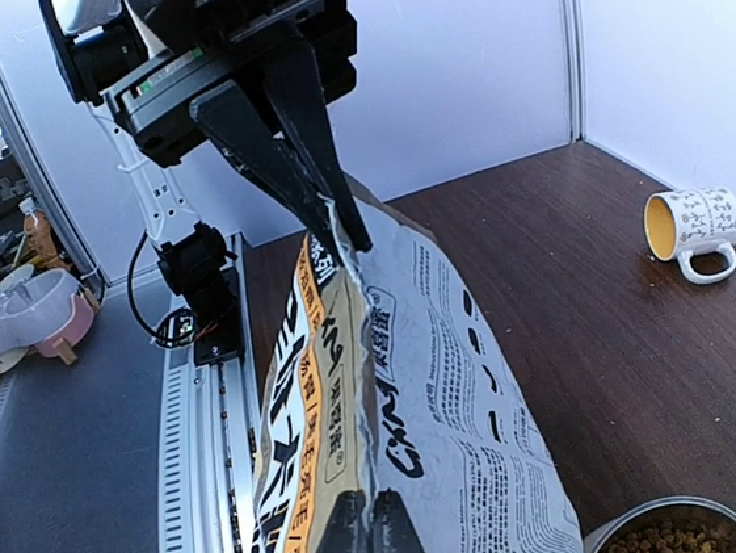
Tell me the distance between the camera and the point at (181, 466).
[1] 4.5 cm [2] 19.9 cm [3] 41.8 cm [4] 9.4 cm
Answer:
3
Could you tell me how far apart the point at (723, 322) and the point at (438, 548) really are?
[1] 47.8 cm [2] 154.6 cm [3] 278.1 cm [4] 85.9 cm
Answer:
1
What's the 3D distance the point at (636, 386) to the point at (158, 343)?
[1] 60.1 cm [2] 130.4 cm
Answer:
1
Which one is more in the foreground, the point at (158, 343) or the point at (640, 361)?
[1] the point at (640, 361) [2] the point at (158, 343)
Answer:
1
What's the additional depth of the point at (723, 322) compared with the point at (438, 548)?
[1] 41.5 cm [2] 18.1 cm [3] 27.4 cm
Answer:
3
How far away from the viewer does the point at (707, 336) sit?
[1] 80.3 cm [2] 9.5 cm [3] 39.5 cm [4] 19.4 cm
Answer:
3
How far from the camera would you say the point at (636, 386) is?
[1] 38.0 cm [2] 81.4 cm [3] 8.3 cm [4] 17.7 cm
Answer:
1
